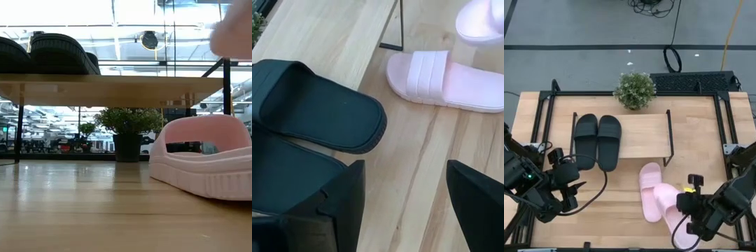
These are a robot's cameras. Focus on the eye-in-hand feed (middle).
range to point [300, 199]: 0.246 m
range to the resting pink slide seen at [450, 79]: 0.427 m
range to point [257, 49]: 0.364 m
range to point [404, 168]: 0.417 m
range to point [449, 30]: 0.512 m
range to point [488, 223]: 0.069 m
